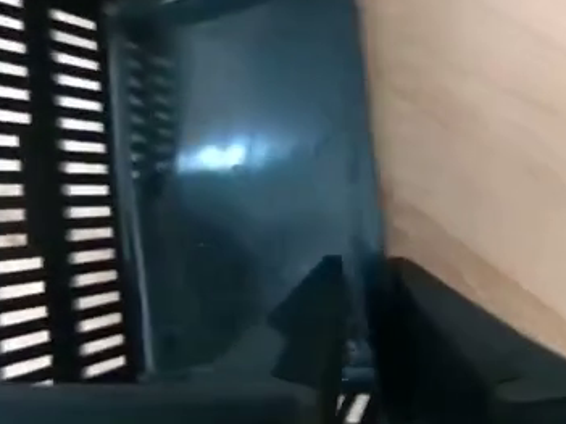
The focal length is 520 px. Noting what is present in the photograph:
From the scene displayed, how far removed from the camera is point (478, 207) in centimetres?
12.7

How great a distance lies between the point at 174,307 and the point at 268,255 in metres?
0.034

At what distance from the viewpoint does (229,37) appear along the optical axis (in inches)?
5.91

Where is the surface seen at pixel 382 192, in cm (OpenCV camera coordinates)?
(2.7, -0.5, 13.7)

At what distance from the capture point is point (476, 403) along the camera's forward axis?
0.062 metres

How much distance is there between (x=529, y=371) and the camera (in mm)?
60

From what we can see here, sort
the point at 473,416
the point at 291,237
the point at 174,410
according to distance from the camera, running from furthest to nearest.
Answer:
the point at 291,237, the point at 473,416, the point at 174,410

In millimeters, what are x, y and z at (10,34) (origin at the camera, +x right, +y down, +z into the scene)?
(-68, -45, 134)

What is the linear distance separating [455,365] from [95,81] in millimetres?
133

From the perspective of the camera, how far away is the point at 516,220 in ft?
0.406

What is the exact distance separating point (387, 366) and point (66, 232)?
0.309 feet

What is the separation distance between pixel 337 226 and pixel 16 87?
0.089m

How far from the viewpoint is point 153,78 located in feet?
0.525

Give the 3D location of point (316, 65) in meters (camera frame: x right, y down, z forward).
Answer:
(0.009, -0.040, 0.140)

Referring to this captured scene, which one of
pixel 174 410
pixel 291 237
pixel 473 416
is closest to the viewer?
pixel 174 410

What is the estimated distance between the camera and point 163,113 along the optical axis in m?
0.159

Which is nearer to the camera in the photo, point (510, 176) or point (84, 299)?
point (510, 176)

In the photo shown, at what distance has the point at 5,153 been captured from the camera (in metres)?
0.130

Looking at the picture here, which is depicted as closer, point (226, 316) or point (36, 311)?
point (36, 311)

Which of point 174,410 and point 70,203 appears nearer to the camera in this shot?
point 174,410

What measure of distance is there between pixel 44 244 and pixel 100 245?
1.8 cm

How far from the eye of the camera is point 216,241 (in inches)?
6.07

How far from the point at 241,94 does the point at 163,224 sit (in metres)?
0.046
